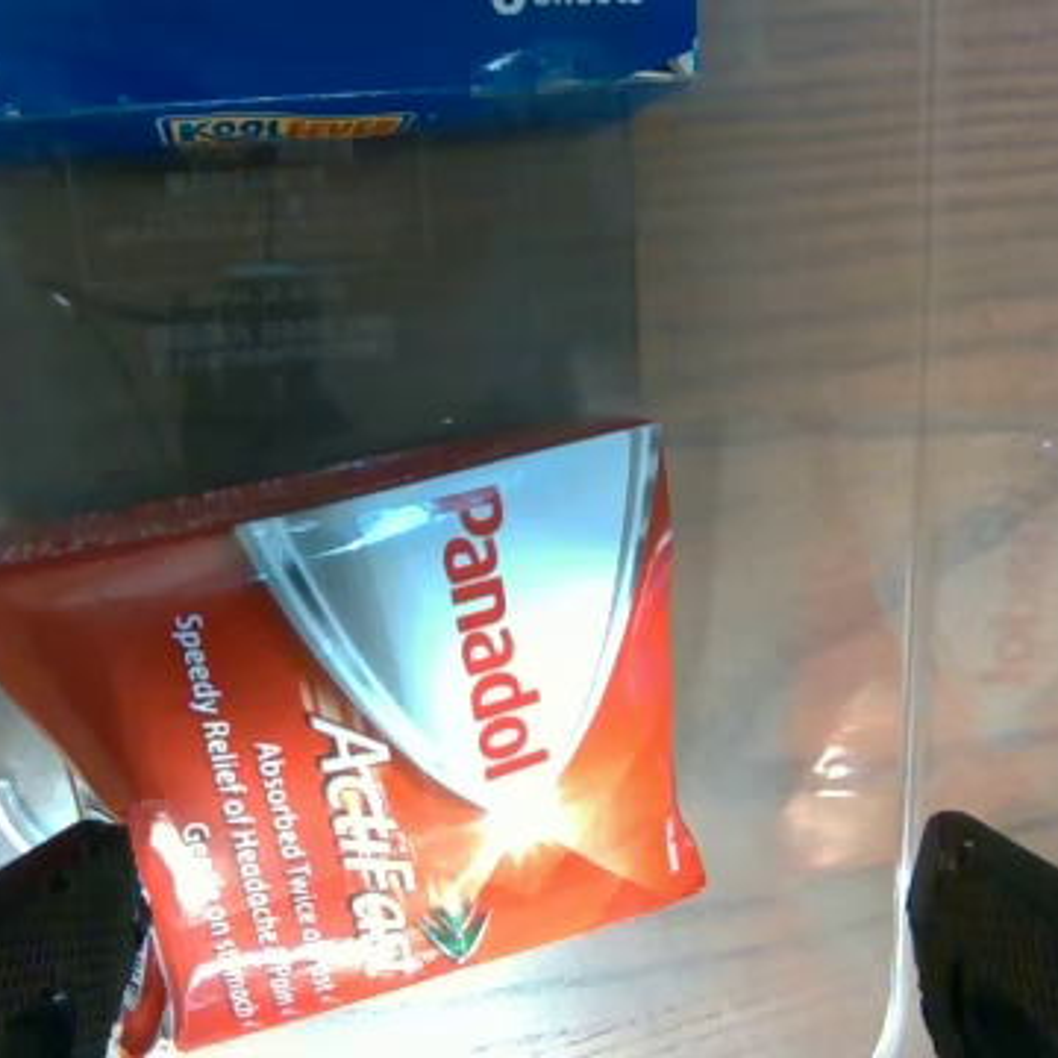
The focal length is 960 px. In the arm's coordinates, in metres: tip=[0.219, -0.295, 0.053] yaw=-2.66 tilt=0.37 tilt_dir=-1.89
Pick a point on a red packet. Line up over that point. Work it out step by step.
Red packet: at (333, 659)
Spot straight below the gripper: (440, 768)
Offset right in the image ~ -0.013 m
Offset up in the image ~ 0.015 m
Image right, in the arm's axes = (cos(yaw), sin(yaw)) = (cos(-2.66), sin(-2.66)) = (-0.886, -0.463)
Image up, in the arm's axes = (-sin(yaw), cos(yaw)) = (0.463, -0.886)
Move = offset right * image right + offset up * image up = -0.013 * (-0.886, -0.463) + 0.015 * (0.463, -0.886) = (0.018, -0.007) m
New position = tip + move = (0.219, -0.295) + (0.018, -0.007) = (0.237, -0.302) m
Distance to move = sqrt(0.018**2 + (-0.007)**2) = 0.019 m
Lined up to begin with (within 0.02 m)? 0.019 < 0.02, so yes
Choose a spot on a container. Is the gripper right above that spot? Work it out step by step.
Container: at (941, 263)
Spot straight below the gripper: (440, 768)
Offset right in the image ~ 0.098 m
Offset up in the image ~ 0.065 m
Image right, in the arm's axes = (cos(yaw), sin(yaw)) = (cos(-2.66), sin(-2.66)) = (-0.886, -0.463)
Image up, in the arm's axes = (-sin(yaw), cos(yaw)) = (0.463, -0.886)
Move = offset right * image right + offset up * image up = 0.098 * (-0.886, -0.463) + 0.065 * (0.463, -0.886) = (-0.057, -0.103) m
New position = tip + move = (0.219, -0.295) + (-0.057, -0.103) = (0.162, -0.398) m
Distance to move = sqrt((-0.057)**2 + (-0.103)**2) = 0.118 m
Lined up (within 0.02 m)? 0.118 >= 0.02, so no
